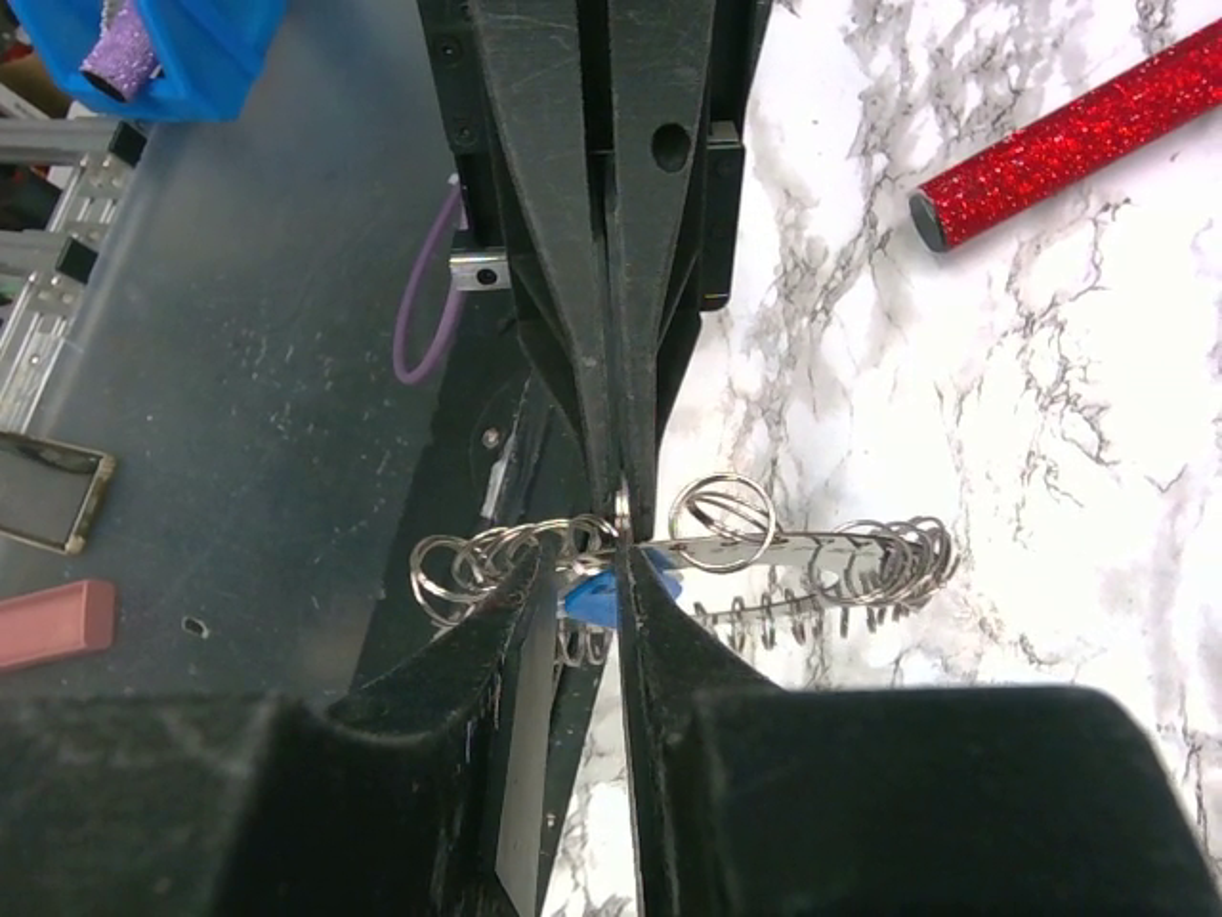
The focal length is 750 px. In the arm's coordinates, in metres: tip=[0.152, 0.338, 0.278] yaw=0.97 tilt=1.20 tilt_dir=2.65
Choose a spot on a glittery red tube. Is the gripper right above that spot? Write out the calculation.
Glittery red tube: pixel (1156, 96)
Where the gripper would land: (604, 571)
Error right in the picture ~ 0.227 m
Error up in the picture ~ 0.258 m
Picture right, in the arm's axes = (cos(yaw), sin(yaw)) = (cos(0.97), sin(0.97)) = (0.565, 0.825)
Picture up, in the arm's axes = (-sin(yaw), cos(yaw)) = (-0.825, 0.565)
Move = error right * picture right + error up * picture up = 0.227 * (0.565, 0.825) + 0.258 * (-0.825, 0.565) = (-0.085, 0.333) m
Goal = tip + move = (0.152, 0.338) + (-0.085, 0.333) = (0.067, 0.671) m
Distance to move = sqrt((-0.085)**2 + 0.333**2) = 0.344 m
Lined up (within 0.02 m)? 0.344 >= 0.02, so no
